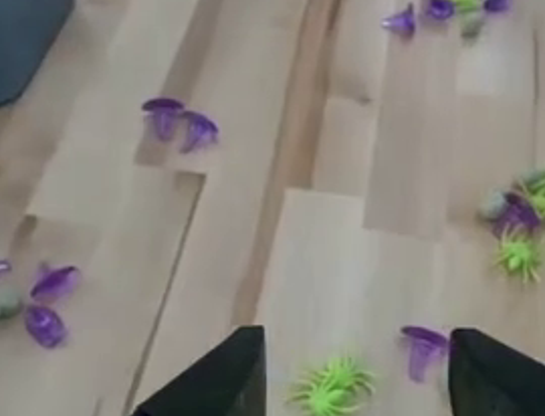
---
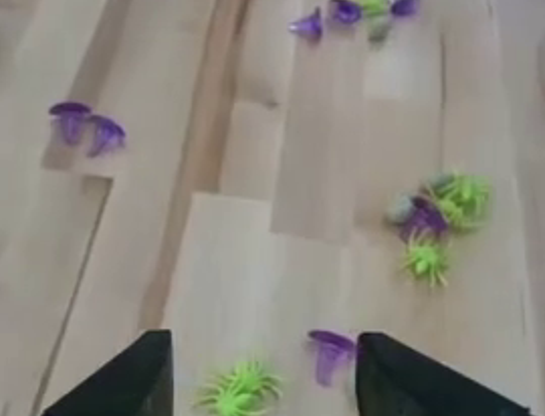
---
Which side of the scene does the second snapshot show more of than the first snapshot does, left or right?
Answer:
right
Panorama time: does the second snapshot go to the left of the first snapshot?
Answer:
no
